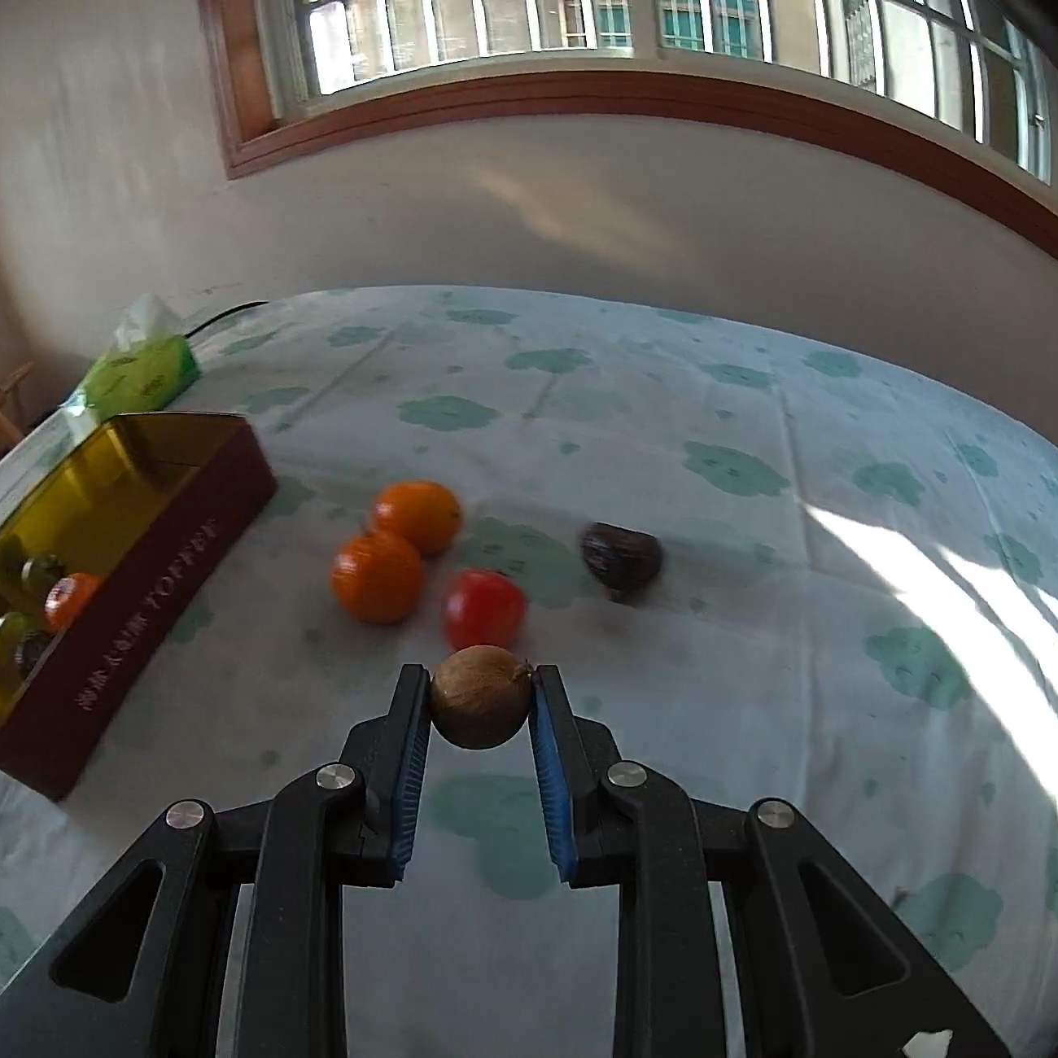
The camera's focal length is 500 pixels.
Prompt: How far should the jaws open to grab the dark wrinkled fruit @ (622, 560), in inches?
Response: 1.3 in.

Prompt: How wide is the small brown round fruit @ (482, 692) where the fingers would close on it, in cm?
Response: 2.3 cm.

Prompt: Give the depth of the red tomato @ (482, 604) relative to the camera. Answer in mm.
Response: 186 mm.

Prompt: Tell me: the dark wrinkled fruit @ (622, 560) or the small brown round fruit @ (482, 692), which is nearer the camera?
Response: The small brown round fruit.

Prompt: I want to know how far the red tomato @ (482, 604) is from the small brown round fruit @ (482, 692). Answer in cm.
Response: 8.0 cm.

